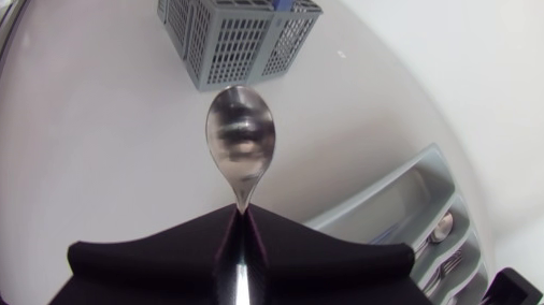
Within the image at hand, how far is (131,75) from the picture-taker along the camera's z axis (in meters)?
0.26

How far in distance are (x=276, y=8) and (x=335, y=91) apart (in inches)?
7.87

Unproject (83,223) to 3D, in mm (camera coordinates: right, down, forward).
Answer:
(-167, 67, 165)

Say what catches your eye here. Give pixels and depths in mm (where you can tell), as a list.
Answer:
- metal spoon (241, 140)
- basket (232, 17): 208 mm
- tray (416, 216): 310 mm

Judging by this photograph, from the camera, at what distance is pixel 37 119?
182 millimetres

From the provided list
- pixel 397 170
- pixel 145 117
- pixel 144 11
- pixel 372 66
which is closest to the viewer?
pixel 145 117

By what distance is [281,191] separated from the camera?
25.9 cm

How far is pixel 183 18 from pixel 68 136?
19.5 centimetres

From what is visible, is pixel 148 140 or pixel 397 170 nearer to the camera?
pixel 148 140

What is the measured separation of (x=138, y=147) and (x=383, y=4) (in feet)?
2.42

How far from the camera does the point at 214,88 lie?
0.962ft

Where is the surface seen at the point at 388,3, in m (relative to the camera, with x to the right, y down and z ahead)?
(0.359, -0.430, 0.565)

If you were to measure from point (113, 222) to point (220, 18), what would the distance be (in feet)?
0.70

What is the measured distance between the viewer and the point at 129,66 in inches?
10.45

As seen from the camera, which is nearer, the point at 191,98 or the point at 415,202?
the point at 191,98

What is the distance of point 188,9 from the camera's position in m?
0.23

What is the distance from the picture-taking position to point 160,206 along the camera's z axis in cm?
20.5

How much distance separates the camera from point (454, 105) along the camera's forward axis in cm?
51.9
